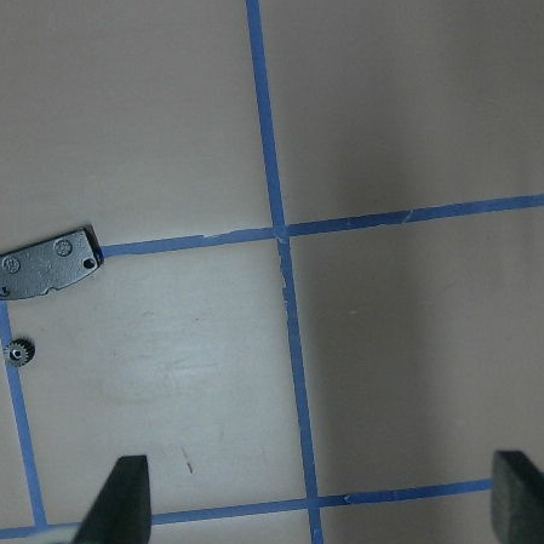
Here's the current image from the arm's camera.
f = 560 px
Give me the side offset to the small dark toothed bearing gear, measured from the fingertips.
left: 22.5 cm
If we only count the gripper's forward direction, how far is the small dark toothed bearing gear from the fingertips?
30.2 cm
